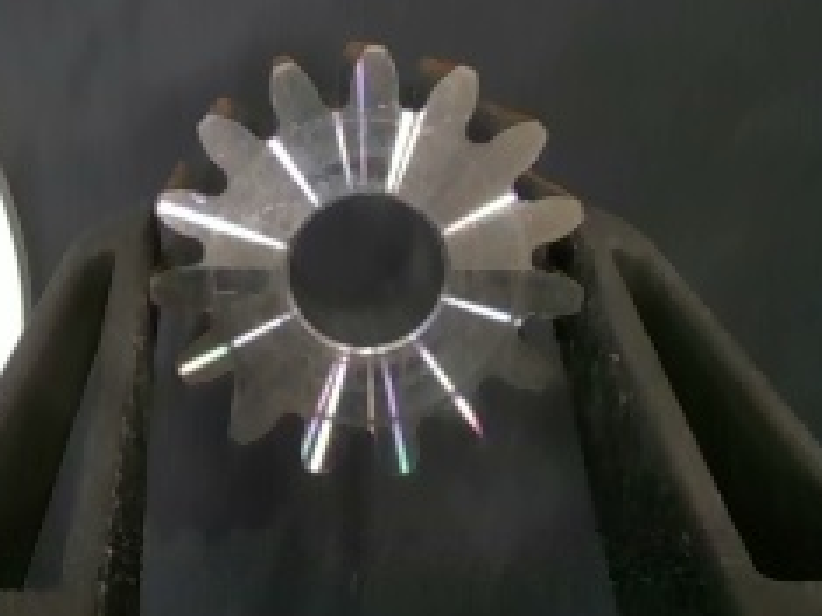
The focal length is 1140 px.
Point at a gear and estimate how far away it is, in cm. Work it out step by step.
Pixel: (365, 169)
Edges: (367, 50), (367, 428)
Size in the image = 428 - 50 = 378 px
Real size: about 3.7 cm
Distance = focal length * real size / size in the image = 1140 * 3.7 / 378 = 11.2 cm
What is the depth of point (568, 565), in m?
0.200
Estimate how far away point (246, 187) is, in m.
0.110
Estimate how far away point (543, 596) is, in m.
0.201
